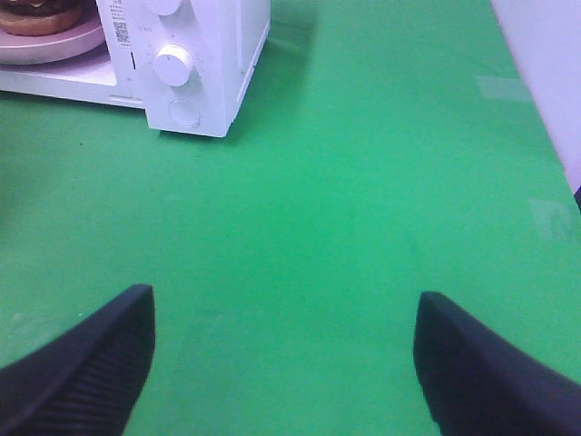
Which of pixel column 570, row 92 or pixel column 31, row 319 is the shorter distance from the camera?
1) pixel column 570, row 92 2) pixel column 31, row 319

2

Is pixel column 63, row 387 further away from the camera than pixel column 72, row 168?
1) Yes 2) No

2

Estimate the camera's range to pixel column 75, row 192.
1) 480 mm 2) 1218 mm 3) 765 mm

1

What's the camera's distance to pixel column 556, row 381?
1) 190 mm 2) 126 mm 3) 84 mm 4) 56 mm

3

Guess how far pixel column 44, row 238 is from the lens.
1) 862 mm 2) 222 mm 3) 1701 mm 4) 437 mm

4

